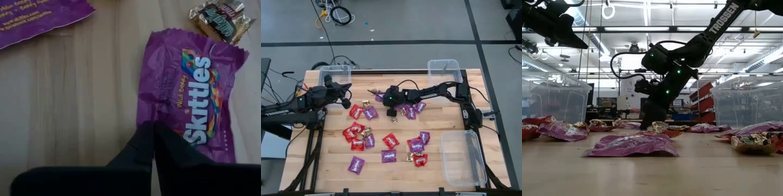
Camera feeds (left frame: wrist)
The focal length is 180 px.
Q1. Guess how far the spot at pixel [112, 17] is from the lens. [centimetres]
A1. Approx. 12.8 centimetres

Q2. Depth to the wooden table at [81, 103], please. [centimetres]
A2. Approx. 10.5 centimetres

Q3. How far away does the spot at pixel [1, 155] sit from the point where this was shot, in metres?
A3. Approx. 0.088 metres

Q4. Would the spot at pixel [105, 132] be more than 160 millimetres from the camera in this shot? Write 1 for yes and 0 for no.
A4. 0

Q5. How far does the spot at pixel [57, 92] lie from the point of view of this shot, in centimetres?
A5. Approx. 10.3 centimetres

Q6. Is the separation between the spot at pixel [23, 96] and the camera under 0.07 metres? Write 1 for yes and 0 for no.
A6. 0

